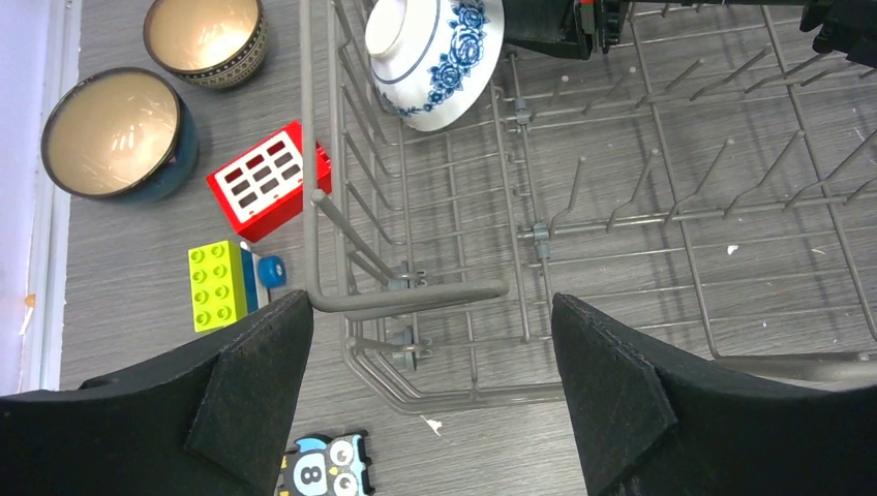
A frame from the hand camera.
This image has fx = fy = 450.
Q1. Sideways adjustment for the blue-and-white floral bowl at (461, 45)?
A1. right by 18 mm

Q2. I want to know the distance between the gripper fingertips and the red block.
A2. 292 mm

Q3. If I'm looking through this camera, how far away is the blue-and-white floral bowl at (461, 45)?
A3. 290 mm

